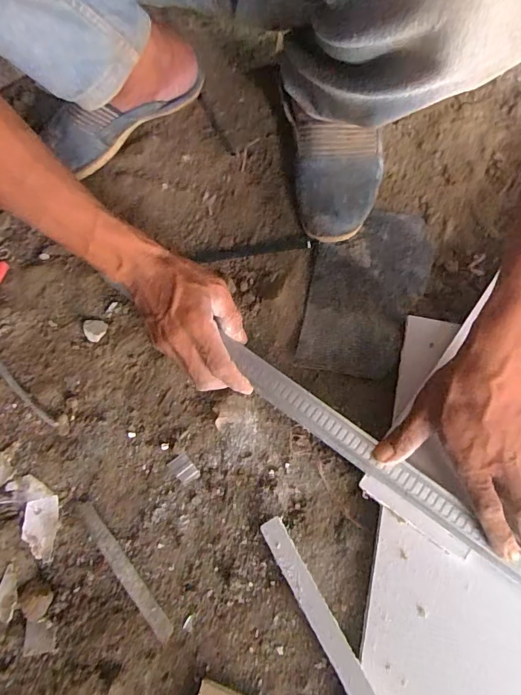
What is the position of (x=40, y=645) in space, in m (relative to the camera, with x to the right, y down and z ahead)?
(-0.189, 0.256, 0.379)

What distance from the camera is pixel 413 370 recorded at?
428mm

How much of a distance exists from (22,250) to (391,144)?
1.534 ft

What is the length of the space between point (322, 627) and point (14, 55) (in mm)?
560

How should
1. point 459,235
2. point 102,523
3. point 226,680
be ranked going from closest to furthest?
1. point 226,680
2. point 102,523
3. point 459,235

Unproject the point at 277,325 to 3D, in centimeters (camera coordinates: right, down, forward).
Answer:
(1.8, -2.3, 46.6)

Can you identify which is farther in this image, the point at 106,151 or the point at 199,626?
the point at 106,151

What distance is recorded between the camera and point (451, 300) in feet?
1.543

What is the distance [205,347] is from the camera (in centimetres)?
37.4

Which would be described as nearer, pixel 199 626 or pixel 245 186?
pixel 199 626

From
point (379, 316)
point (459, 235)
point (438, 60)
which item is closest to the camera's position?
point (438, 60)

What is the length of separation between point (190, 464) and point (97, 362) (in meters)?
0.146

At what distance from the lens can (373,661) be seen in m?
0.346

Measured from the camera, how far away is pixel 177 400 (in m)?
0.448

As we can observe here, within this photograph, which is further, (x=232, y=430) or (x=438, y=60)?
(x=232, y=430)

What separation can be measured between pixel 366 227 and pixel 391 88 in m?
0.254

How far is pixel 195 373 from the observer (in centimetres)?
39.0

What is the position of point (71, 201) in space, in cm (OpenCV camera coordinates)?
(-15.0, -11.6, 35.1)

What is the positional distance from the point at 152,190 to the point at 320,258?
218mm

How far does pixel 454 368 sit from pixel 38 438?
0.387m

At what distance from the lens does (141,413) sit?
445mm

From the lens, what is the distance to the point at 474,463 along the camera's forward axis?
12.98 inches

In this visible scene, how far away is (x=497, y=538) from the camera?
0.341 meters
